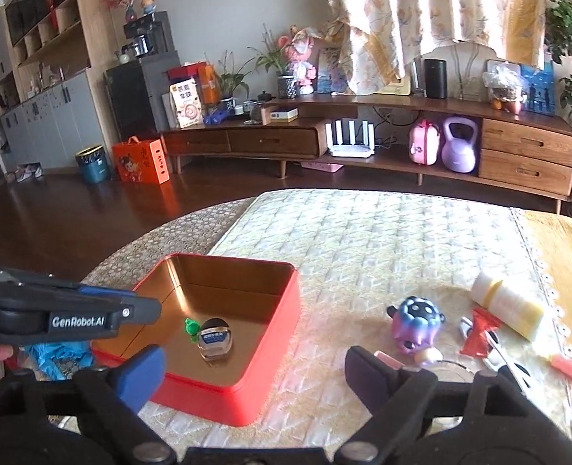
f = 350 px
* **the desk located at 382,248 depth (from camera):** 51.5 cm.
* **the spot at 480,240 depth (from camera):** 50.6 cm.
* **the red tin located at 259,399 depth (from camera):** 29.8 cm.
